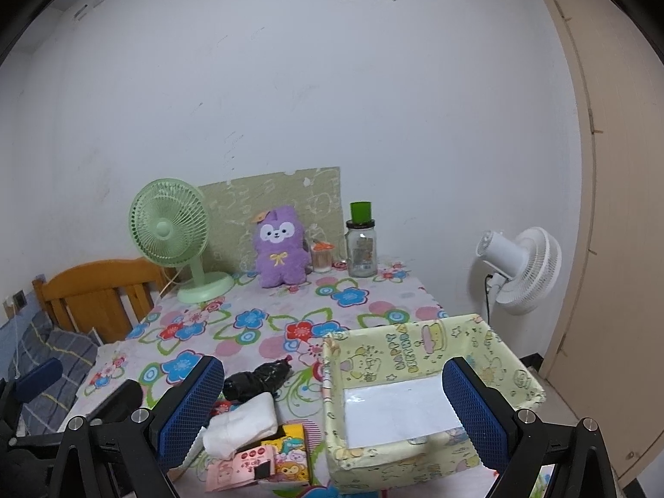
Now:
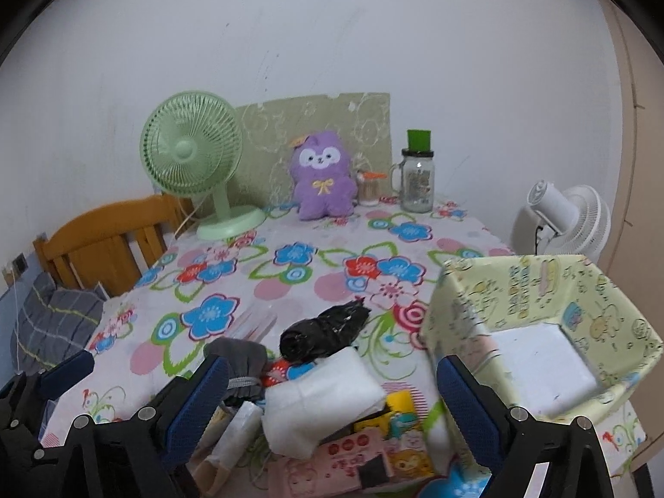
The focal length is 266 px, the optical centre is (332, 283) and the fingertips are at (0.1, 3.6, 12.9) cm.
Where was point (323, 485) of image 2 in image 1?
[235, 477]
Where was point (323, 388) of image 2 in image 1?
[238, 417]
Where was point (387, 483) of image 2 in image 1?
[270, 479]
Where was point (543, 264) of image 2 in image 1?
[423, 328]
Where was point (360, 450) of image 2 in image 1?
[258, 457]
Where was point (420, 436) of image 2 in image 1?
[303, 454]
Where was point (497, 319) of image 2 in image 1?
[386, 374]
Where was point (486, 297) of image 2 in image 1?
[369, 358]
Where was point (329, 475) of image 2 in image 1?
[238, 471]
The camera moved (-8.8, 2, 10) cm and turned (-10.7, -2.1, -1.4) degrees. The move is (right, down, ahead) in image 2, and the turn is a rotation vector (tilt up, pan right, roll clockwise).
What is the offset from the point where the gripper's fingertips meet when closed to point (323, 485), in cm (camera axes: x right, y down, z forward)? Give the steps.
Match in image 1: (235, 477)
Lens distortion: too large to triangulate
Depth by eye ≈ 13.8 cm
Right of the camera ≈ -0.6 cm
Down from the camera ≈ 13.3 cm
Offset = (right, down, depth) - fingertips = (-0.6, 13.3, 13.8) - (0.1, 3.6, 12.9) = (-0.7, 9.7, 0.9) cm
Between the fingers? no
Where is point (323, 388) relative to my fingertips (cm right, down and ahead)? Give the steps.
Match in image 1: (238, 417)
Lens distortion: too large to triangulate
Depth by eye ≈ 18.0 cm
Right of the camera ≈ -0.6 cm
Down from the camera ≈ 7.5 cm
Offset = (right, down, depth) - fingertips = (-0.6, 7.5, 18.0) - (0.1, 3.6, 12.9) = (-0.7, 3.9, 5.1) cm
Between the fingers? no
